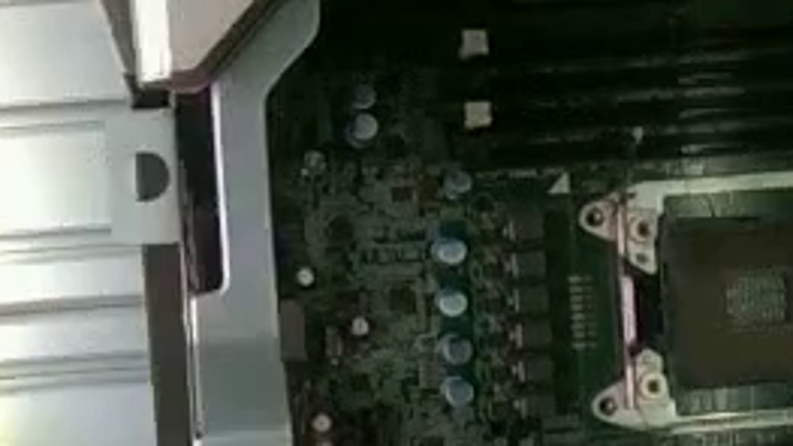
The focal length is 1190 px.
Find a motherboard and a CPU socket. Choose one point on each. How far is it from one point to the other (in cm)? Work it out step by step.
Motherboard: pixel (749, 345), depth ~ 35.4 cm
CPU socket: pixel (755, 278), depth ~ 35.3 cm
Gap across the image ~ 2.0 cm
Depth gap = 35.4 - 35.3 = 0.1 cm
Total distance = sqrt(gap across the image**2 + depth gap**2) = sqrt(2.0**2 + 0.1**2) = 2.0 cm
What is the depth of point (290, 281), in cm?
35.1
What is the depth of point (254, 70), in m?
0.217
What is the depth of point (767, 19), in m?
0.351
